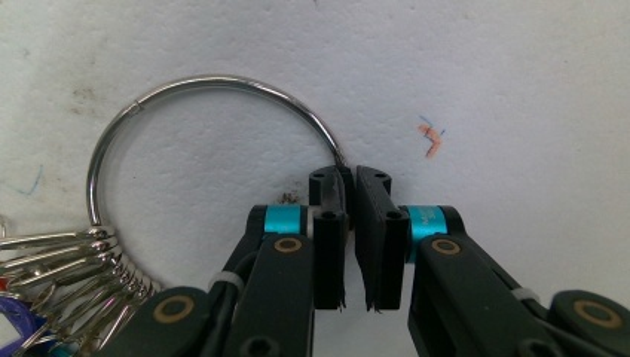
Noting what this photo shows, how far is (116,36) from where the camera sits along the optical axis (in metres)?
0.093

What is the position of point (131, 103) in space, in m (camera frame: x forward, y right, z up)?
(0.099, -0.057, 0.023)

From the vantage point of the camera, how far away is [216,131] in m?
0.102

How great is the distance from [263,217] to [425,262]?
0.126ft

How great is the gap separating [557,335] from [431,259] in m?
0.022

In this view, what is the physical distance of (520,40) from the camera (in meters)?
0.092

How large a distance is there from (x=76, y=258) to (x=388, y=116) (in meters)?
0.115

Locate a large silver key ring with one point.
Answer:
[207, 81]

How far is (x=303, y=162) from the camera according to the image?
0.105 metres

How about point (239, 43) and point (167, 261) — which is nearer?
point (239, 43)

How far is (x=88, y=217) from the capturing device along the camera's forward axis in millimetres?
112

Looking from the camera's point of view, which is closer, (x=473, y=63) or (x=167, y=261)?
(x=473, y=63)

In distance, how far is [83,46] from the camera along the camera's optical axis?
0.308ft

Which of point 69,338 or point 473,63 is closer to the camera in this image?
point 473,63

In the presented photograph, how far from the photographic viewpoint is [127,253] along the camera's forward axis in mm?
117

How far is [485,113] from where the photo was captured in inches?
3.89

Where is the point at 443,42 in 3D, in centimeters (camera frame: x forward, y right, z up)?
(9.2, 3.7, 3.9)

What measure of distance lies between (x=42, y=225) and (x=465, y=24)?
153 millimetres
